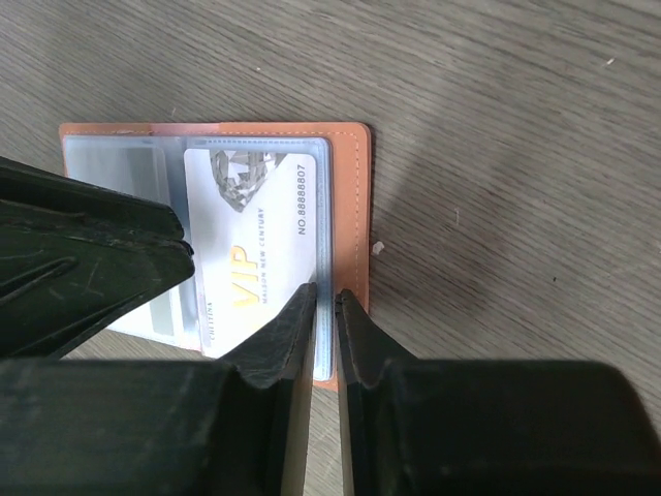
1. The spot at pixel 179,258 or the spot at pixel 530,150: which one is nearer the camera? Reply in plain English.
The nearer to the camera, of the spot at pixel 179,258 and the spot at pixel 530,150, is the spot at pixel 530,150.
2. Where along the depth axis is the spot at pixel 187,26, counting from the camera? Report lengths in centimeters. A rough figure will do. Reply in plain English.
The distance from the camera to the spot at pixel 187,26 is 15cm.
3. What depth would a depth sensor at the camera report for the spot at pixel 258,56? Report lengths in centimeters. A rough figure will do. Reply in plain English.
Seen from the camera, the spot at pixel 258,56 lies at a depth of 14cm.
4. The spot at pixel 103,284 is how far from the camera? Report lengths in centimeters. A rough figure will do. Reply in plain English.
The spot at pixel 103,284 appears at a camera distance of 13cm.
